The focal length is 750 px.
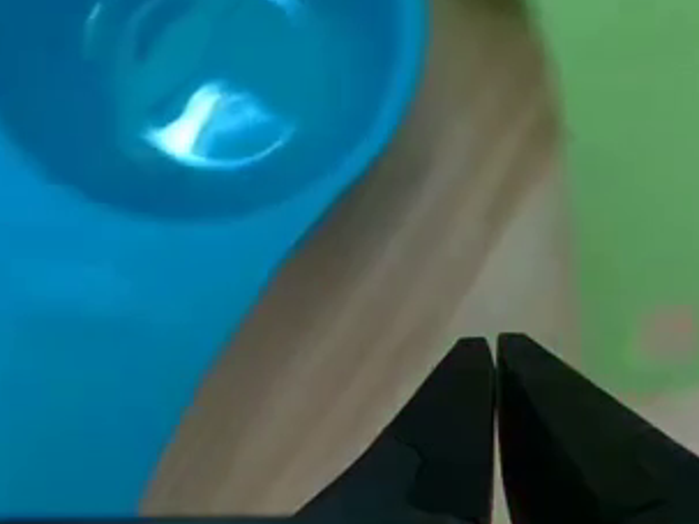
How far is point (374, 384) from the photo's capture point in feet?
0.459

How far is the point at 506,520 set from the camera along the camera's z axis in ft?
0.455

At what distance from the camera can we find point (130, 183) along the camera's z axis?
4.75 inches

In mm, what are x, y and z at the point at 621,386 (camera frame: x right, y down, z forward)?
(53, 24, 141)

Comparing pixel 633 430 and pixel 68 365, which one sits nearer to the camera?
pixel 633 430

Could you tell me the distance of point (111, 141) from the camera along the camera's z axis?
12.4cm

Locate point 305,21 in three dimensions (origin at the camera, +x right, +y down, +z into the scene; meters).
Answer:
(-0.007, -0.041, 0.127)

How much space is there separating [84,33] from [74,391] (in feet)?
0.184

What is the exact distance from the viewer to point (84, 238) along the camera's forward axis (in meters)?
0.106

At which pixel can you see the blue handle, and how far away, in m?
(26, 439), 0.108 m

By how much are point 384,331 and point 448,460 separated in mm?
73

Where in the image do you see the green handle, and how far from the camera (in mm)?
(658, 280), 139 mm

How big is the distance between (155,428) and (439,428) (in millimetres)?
49

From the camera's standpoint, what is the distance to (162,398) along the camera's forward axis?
0.107 m

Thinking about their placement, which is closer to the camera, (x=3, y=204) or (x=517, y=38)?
(x=3, y=204)

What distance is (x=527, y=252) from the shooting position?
14.2 centimetres

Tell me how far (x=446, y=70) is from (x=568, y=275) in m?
0.047

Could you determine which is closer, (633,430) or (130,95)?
(633,430)

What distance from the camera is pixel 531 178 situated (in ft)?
0.470
